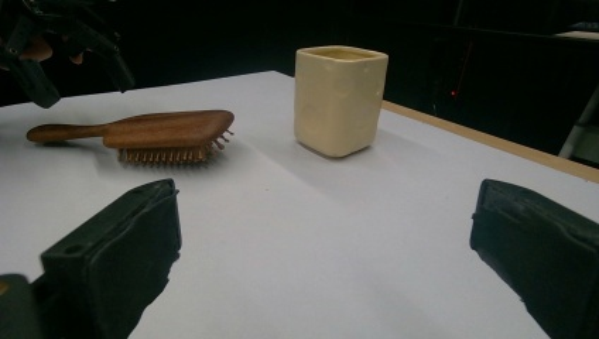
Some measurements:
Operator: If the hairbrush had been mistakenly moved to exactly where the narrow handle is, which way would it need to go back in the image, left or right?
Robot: right
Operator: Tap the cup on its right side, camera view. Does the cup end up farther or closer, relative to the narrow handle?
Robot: closer
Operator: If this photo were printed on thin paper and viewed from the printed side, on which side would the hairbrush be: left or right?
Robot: left
